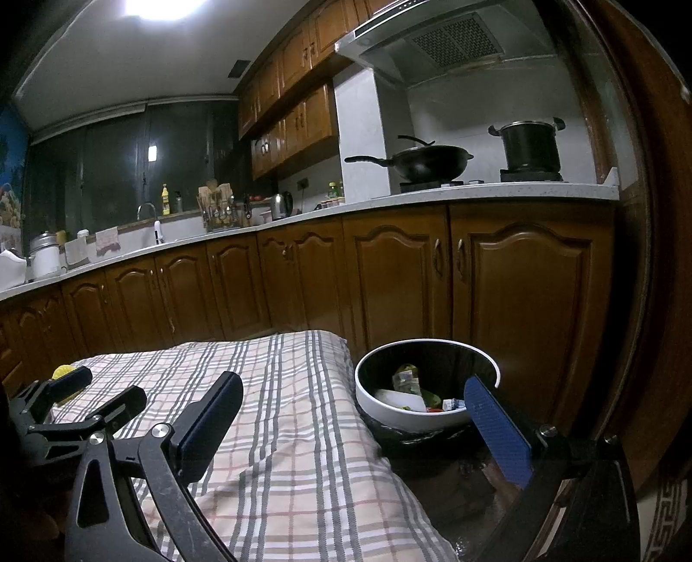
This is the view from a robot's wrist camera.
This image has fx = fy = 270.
Question: Need depth of the surface at x=304, y=107 from the camera.
Options: 246.1 centimeters | 77.8 centimeters | 138.3 centimeters
Answer: 138.3 centimeters

Question: Need depth of the surface at x=444, y=349 from the camera.
Options: 42.5 centimeters | 60.8 centimeters
Answer: 42.5 centimeters

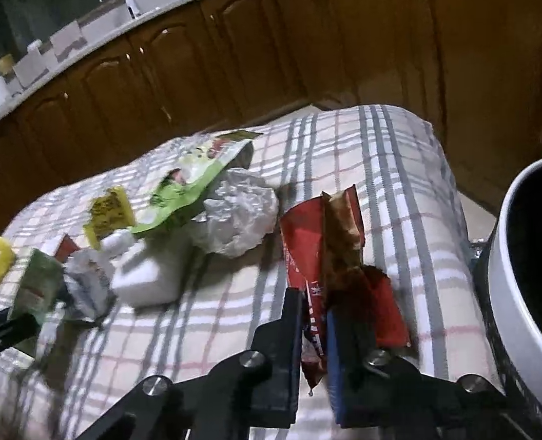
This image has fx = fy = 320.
Question: Need depth of the surface at x=93, y=35 from the camera.
Options: 199.4 centimeters | 141.7 centimeters
Answer: 141.7 centimeters

Question: Need depth of the surface at x=121, y=13 from the camera.
Options: 33.9 centimeters | 68.9 centimeters | 139.7 centimeters
Answer: 139.7 centimeters

